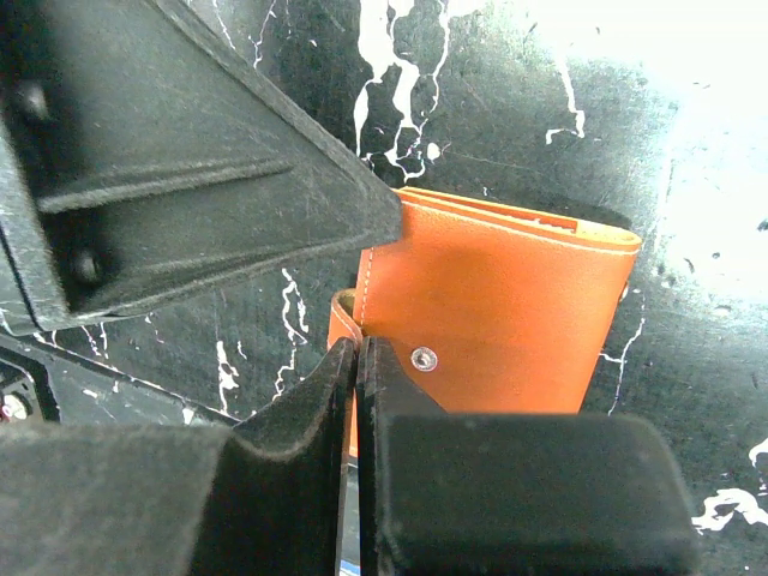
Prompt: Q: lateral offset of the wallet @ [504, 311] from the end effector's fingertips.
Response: 43 mm to the right

